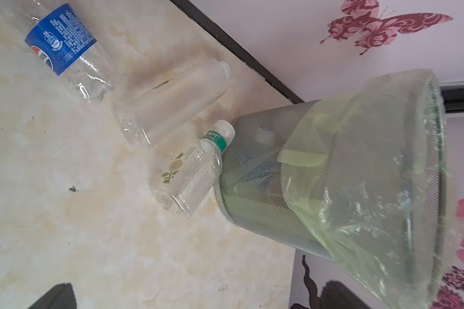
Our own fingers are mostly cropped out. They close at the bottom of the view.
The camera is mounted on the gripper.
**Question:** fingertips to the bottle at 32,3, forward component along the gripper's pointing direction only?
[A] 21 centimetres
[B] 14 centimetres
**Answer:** A

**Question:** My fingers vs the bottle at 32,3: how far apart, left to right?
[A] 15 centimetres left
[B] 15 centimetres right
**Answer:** A

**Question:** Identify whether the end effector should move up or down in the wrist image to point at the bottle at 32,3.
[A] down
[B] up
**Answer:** B

